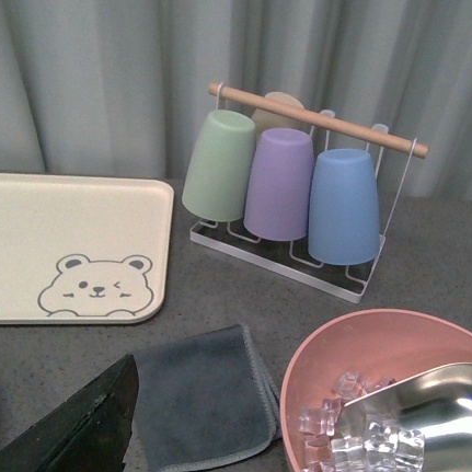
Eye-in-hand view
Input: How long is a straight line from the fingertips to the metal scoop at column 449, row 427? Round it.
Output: 26 cm
